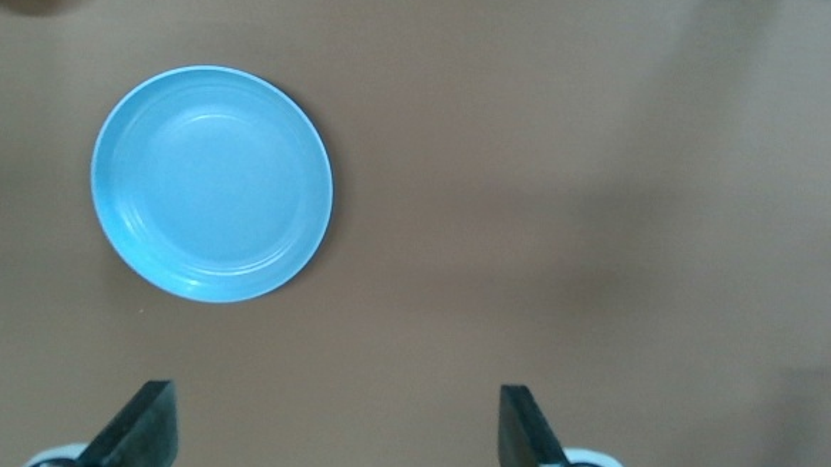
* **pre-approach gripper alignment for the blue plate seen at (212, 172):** left by 128 mm, then up by 45 mm
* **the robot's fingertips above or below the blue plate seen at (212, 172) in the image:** below
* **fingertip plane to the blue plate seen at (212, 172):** 312 mm
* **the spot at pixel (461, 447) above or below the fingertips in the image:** below
